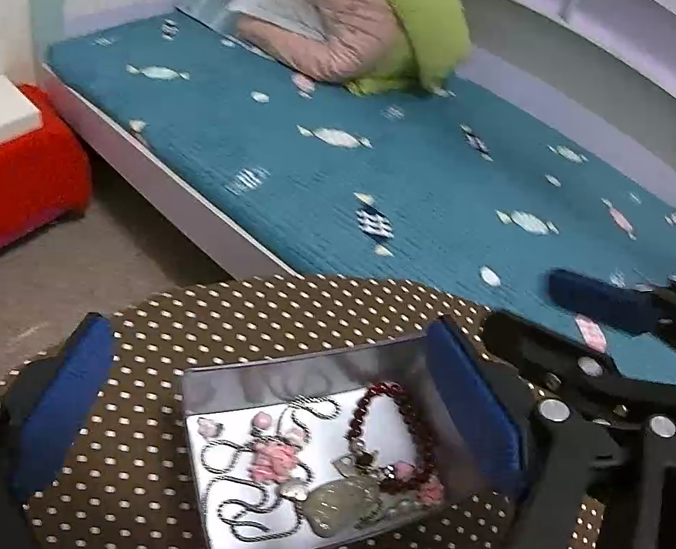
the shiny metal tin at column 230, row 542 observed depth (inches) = 7.7
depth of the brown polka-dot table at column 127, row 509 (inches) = 7.5
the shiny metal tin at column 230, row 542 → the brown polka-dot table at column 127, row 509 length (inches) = 2.3
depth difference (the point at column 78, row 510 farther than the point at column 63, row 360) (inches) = 3.7
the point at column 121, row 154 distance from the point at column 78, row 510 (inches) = 35.9
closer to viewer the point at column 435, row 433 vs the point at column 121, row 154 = point at column 435, row 433
